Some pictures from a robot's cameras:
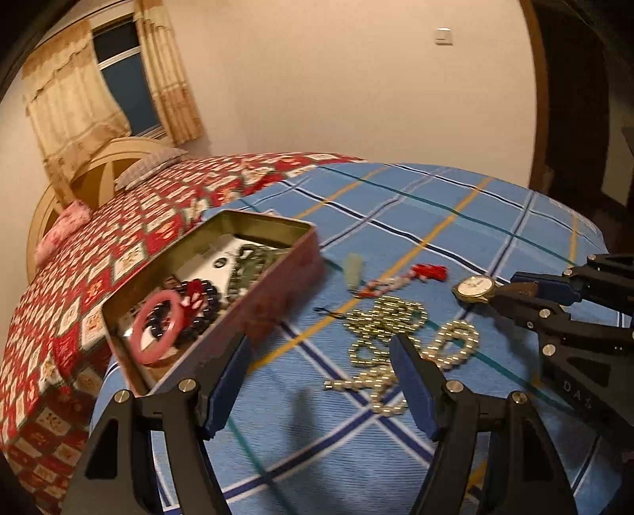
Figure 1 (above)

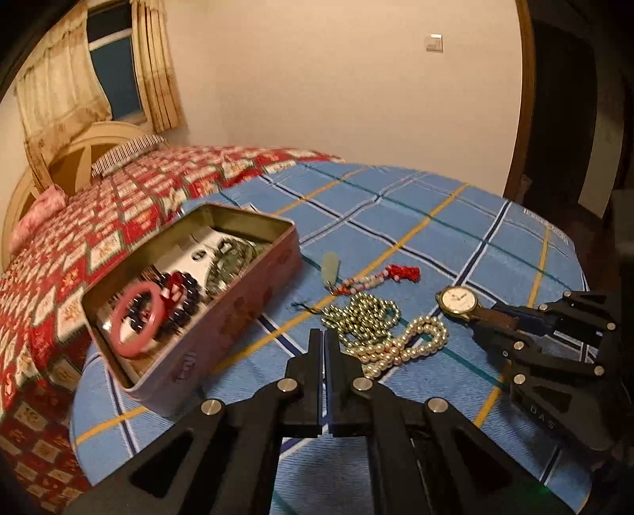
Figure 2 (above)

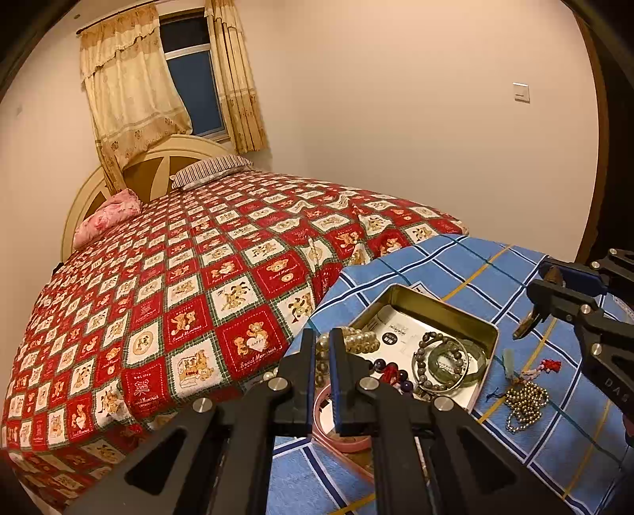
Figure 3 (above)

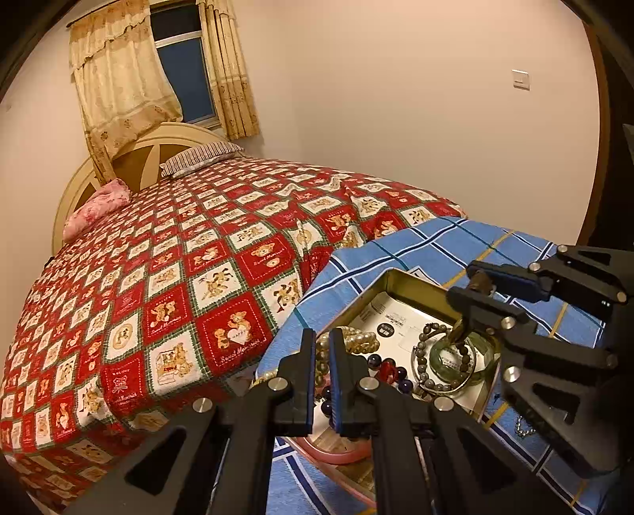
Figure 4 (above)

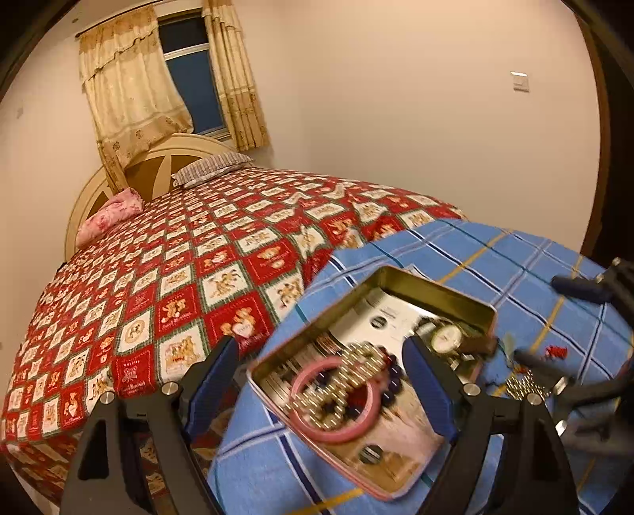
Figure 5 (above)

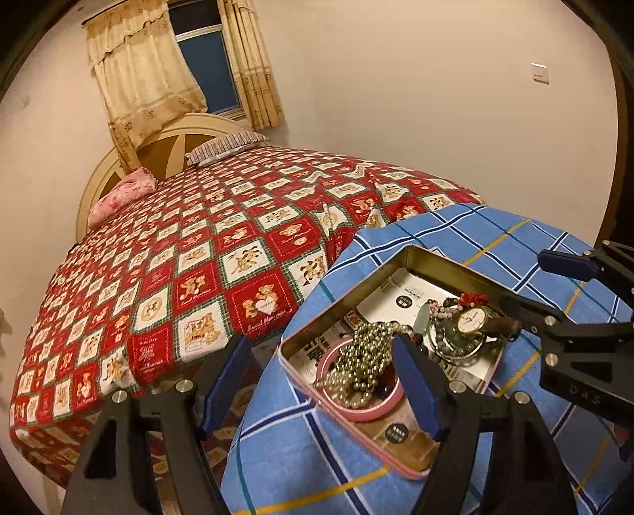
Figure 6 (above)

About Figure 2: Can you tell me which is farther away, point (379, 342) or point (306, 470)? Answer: It would be point (379, 342).
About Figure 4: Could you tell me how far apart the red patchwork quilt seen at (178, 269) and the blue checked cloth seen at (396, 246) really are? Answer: Somewhere around 37.8 centimeters.
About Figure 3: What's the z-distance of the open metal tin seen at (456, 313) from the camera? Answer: It's 24.2 centimeters away.
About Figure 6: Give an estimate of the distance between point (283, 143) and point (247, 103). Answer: ~55.6 centimeters
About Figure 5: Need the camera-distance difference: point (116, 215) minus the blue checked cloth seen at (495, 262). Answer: About 86.7 centimeters further away.
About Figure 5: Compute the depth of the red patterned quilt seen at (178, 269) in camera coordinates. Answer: Maybe 45.4 centimeters.
